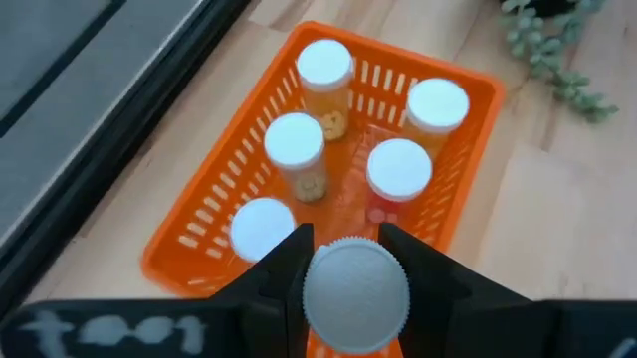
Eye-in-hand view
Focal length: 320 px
**The pale pill bottle at pixel x=323, y=61 — how wide is it in reality? A rough figure will do.**
2 centimetres

**Does the white cap at pixel x=399, y=162 stretch wider than 5 centimetres?
1) Yes
2) No**
2)

